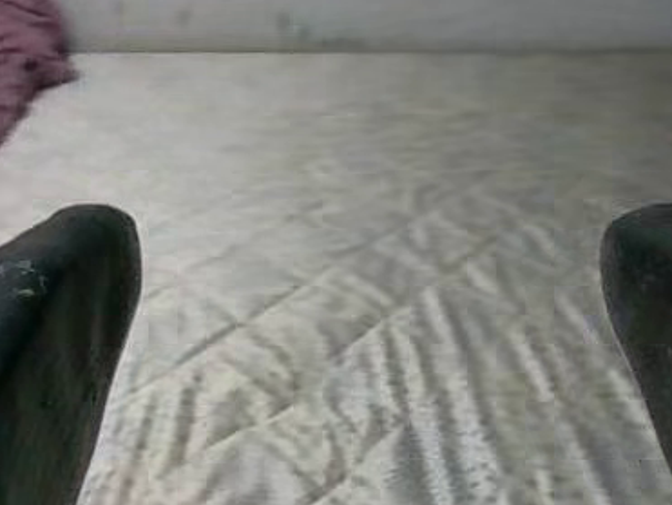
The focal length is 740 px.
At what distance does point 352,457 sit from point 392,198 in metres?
0.400

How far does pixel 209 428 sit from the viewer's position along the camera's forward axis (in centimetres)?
60.3

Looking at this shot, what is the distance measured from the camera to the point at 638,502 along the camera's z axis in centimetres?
55.5

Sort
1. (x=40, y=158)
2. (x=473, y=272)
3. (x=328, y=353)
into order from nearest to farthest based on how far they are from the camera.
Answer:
1. (x=328, y=353)
2. (x=473, y=272)
3. (x=40, y=158)

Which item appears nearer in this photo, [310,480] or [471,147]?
[310,480]

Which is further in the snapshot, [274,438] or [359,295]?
[359,295]

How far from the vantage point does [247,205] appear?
2.897 ft

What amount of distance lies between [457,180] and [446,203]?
0.063 metres

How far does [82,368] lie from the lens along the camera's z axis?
0.084 metres

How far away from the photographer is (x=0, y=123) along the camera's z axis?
40.24 inches

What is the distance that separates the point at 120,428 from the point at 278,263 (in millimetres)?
255

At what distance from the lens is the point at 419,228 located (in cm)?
85.2

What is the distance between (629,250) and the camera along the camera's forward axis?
0.095 meters

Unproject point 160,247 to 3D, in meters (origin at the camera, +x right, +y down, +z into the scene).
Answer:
(-0.193, -0.007, 0.807)

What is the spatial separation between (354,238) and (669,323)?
0.748 meters

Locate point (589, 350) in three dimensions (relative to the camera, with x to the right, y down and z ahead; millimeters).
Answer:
(233, 89, 691)

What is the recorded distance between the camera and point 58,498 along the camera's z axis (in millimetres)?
79

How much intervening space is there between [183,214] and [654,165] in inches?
24.81

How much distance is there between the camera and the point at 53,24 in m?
1.239

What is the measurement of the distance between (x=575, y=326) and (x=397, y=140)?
0.422 meters

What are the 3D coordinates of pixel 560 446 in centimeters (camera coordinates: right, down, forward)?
(17.7, 15.2, 59.6)

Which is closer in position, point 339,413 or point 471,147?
point 339,413

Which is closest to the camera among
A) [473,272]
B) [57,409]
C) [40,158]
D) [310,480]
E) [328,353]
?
[57,409]
